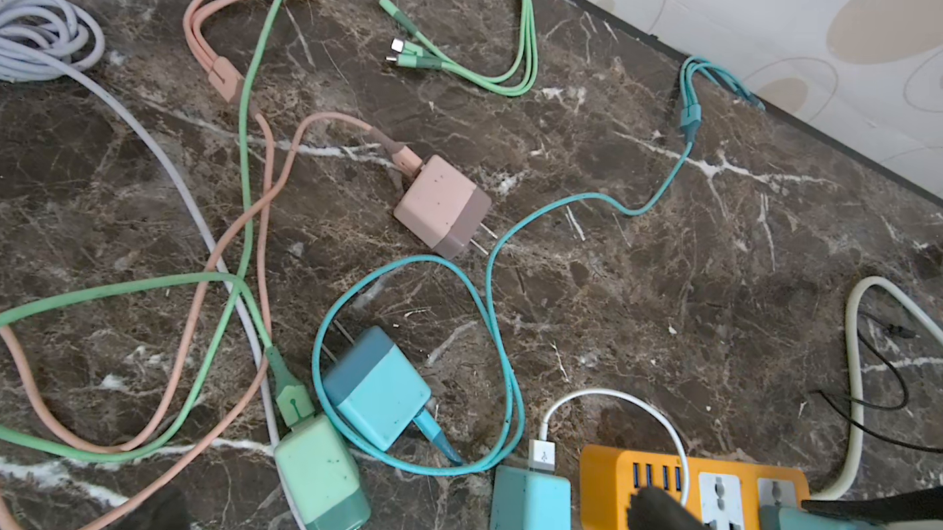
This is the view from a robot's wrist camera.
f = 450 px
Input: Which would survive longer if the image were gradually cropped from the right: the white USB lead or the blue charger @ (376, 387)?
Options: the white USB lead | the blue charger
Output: the blue charger
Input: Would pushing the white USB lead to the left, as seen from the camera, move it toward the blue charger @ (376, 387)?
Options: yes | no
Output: yes
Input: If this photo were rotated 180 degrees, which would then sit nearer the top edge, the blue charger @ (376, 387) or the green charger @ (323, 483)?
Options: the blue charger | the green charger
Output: the green charger
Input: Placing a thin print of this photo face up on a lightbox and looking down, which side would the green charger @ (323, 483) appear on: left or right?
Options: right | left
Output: left
